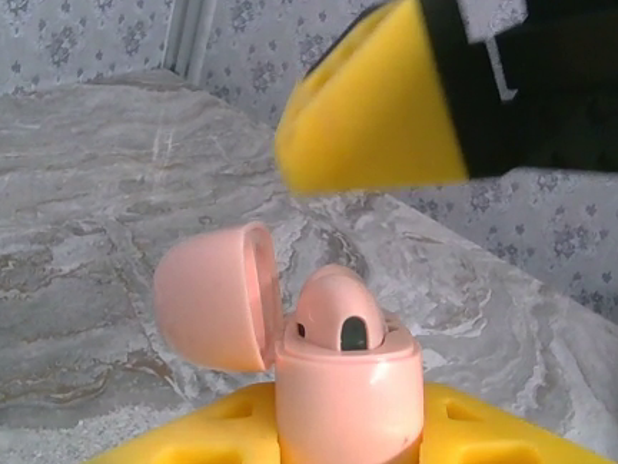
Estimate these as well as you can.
(1) Between the spot at (102, 282) and the spot at (469, 178), how far is it? In inches, please. Reply in plain English.
Solution: About 13.0 inches apart.
(2) Between the spot at (541, 224) and the spot at (545, 375), how far is it? In inches, please. Reply in plain English.
Solution: About 9.5 inches apart.
(3) Between the spot at (502, 400) and the spot at (3, 285), how far is it? In inches, please. Reply in plain English.
Solution: About 15.2 inches apart.
(4) Need the farther of the spot at (502, 400) and the spot at (541, 224) from the camera. Reply in plain English.
Solution: That's the spot at (541, 224).
(5) Find out if the spot at (545, 375) is farther than 30 inches from the camera
Solution: nope
